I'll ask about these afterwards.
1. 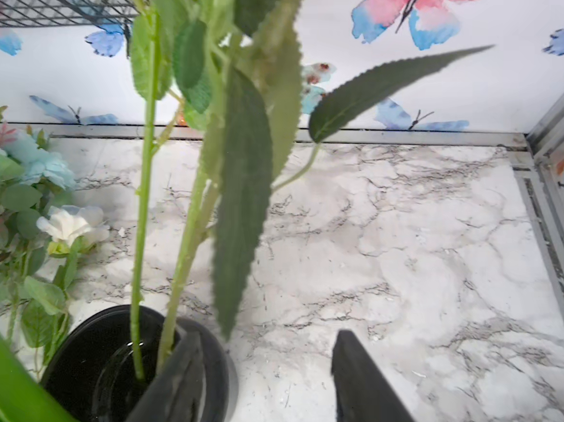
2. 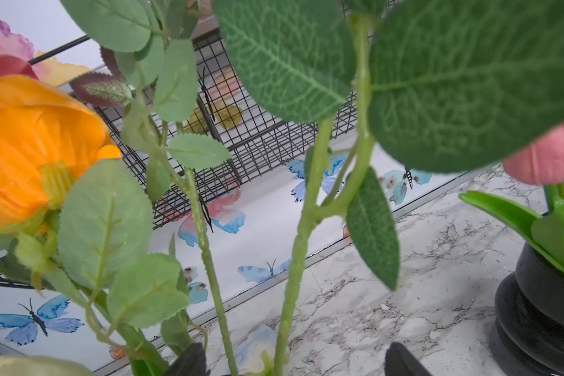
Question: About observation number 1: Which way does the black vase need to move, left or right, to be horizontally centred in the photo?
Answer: Right.

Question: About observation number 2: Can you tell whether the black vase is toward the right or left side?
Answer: Right.

